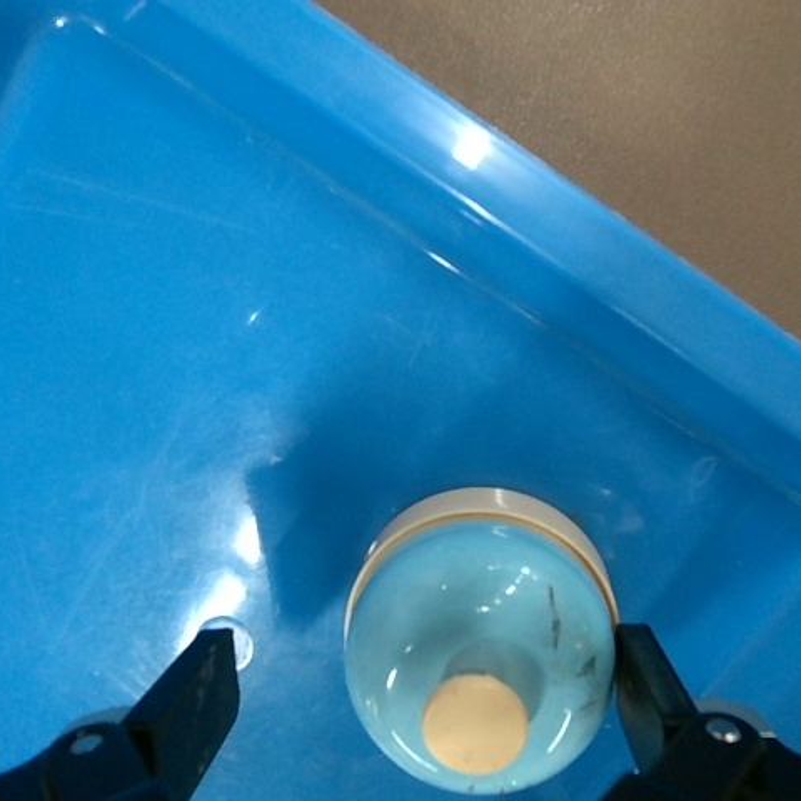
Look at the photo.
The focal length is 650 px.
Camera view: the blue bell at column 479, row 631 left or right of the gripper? right
